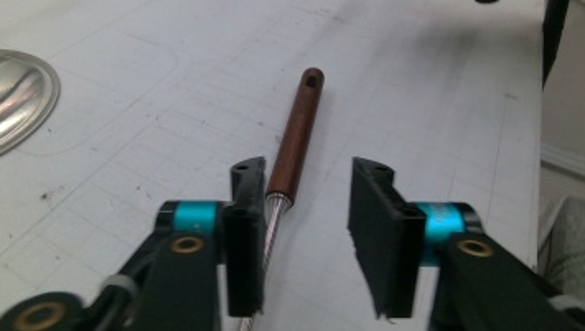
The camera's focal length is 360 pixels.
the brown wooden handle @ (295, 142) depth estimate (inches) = 8.9
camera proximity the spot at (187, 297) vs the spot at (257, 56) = spot at (187, 297)
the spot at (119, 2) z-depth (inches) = 14.3
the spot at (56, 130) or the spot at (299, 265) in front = spot at (299, 265)
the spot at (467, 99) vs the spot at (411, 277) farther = spot at (467, 99)
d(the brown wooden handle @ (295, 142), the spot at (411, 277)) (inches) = 6.1
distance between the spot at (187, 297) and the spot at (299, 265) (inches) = 5.3
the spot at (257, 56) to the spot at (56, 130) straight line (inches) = 6.6
